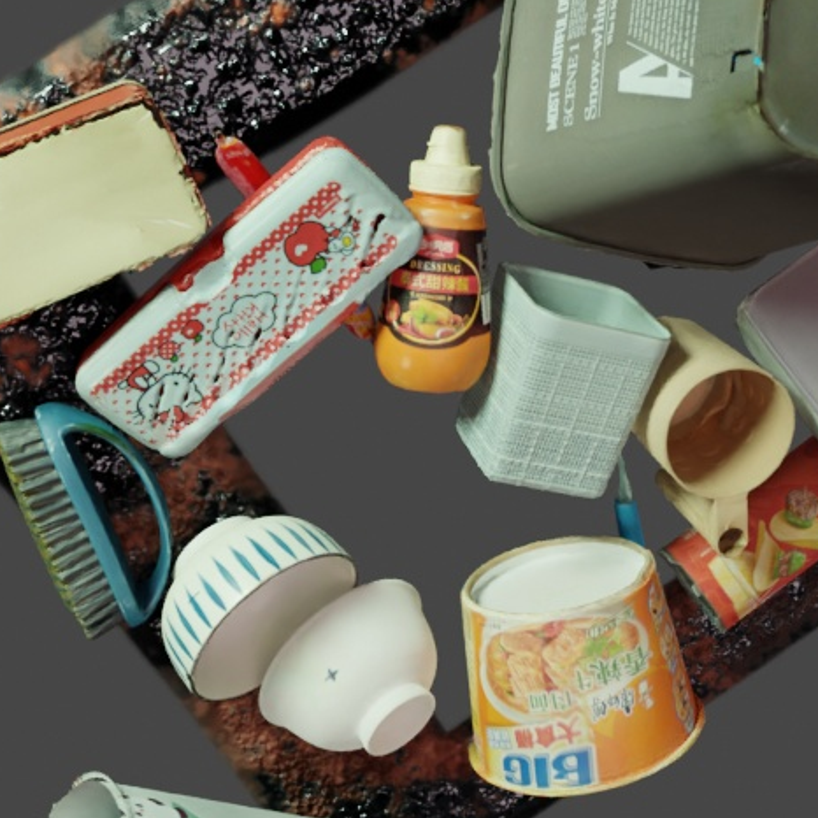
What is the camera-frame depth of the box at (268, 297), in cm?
87.8
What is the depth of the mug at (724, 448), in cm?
98.7
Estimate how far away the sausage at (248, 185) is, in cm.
90.4
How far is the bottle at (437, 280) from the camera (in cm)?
91.6
